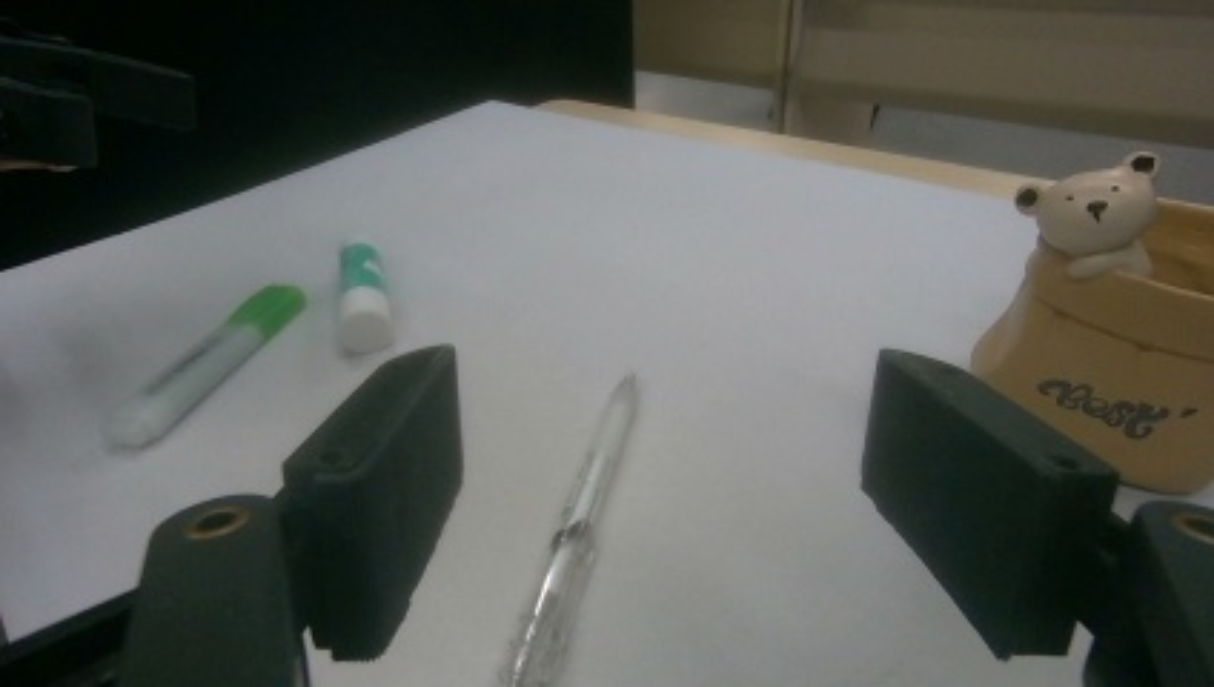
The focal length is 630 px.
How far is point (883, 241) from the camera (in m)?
0.363
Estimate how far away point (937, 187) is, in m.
0.417
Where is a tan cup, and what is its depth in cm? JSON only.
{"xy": [1095, 350], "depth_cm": 19.5}
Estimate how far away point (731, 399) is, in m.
0.267
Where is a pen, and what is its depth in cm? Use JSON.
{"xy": [158, 407], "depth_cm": 27.8}
